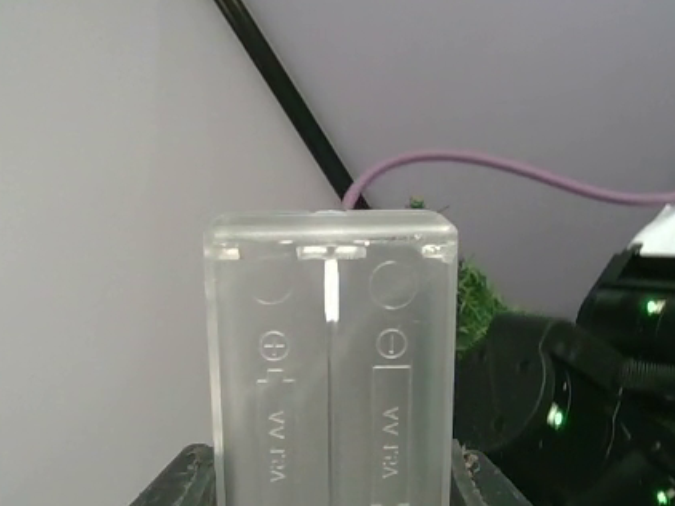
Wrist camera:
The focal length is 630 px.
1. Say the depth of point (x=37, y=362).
765 millimeters from the camera.
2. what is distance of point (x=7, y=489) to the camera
It's 716 millimeters away.
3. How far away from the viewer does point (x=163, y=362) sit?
I'd say 885 millimeters.
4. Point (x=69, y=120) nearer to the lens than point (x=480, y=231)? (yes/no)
Yes.
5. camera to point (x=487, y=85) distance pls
Around 941 millimeters.
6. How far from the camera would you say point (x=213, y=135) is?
Point (x=213, y=135) sits about 1010 millimeters away.
